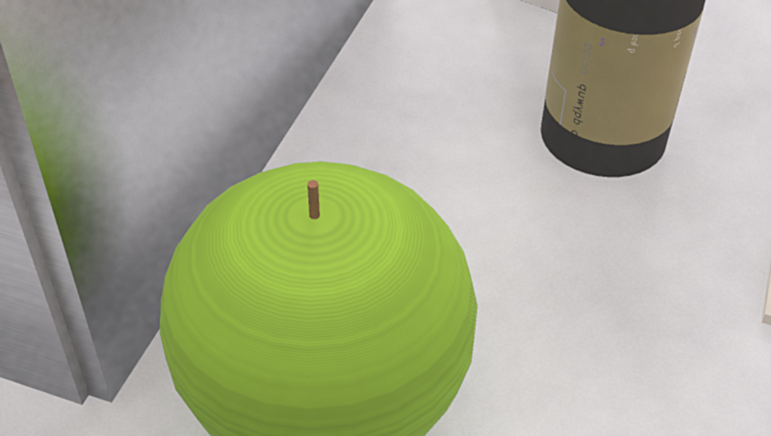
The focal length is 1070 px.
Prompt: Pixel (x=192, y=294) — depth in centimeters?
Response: I'd estimate 24.5 cm.

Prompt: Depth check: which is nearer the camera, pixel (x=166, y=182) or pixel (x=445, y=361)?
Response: Pixel (x=445, y=361).

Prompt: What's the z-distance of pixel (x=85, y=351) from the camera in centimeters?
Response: Maybe 28.1 cm.

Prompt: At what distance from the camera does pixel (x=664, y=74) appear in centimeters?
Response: Estimated at 33.2 cm.

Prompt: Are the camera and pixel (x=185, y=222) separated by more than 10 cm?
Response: yep

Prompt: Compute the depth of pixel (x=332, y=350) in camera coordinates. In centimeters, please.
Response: The camera is 23.3 cm from pixel (x=332, y=350).

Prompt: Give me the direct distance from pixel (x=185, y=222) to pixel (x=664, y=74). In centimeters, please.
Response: About 15.3 cm, straight-line.

